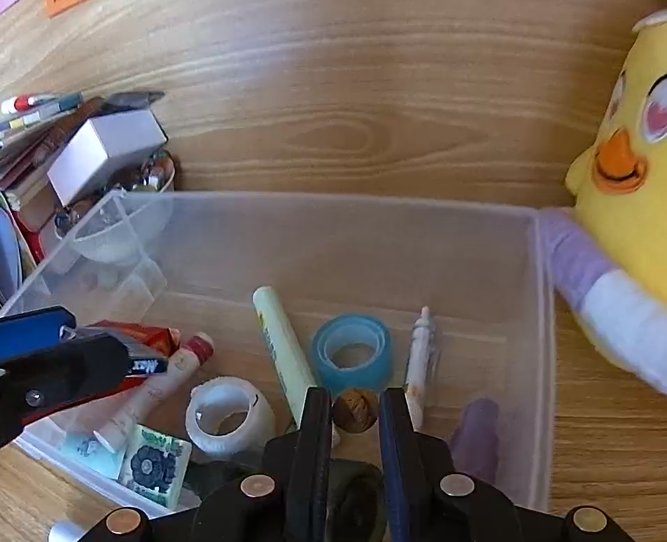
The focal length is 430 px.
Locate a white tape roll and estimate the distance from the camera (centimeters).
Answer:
[227,415], 18.4 centimeters

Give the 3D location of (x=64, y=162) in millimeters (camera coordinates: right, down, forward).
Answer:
(-201, -83, 272)

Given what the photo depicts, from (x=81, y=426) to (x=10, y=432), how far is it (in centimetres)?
11.6

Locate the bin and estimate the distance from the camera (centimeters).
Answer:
(358,225), 20.9 centimeters

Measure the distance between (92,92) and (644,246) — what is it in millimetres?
401

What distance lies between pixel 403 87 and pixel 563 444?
222 millimetres

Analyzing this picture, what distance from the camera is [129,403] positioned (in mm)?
184

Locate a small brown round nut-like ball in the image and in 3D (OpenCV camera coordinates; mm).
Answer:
(355, 408), at (6, 41, 125)

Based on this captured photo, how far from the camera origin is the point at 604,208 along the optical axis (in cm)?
15.0

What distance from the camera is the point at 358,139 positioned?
287 millimetres

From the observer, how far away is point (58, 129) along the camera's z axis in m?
0.26

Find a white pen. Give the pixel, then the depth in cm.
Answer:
[419, 358], 20.2 cm

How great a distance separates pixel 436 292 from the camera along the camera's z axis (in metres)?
0.22

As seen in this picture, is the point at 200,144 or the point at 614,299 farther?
the point at 200,144

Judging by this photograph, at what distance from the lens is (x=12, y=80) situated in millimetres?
318

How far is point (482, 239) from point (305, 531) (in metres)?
0.16

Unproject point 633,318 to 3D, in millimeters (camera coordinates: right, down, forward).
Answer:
(100, 14, 119)

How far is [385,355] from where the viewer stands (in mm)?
198

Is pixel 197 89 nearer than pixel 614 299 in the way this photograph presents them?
No

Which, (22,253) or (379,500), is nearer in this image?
(379,500)

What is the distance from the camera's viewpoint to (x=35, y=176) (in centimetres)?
27.8
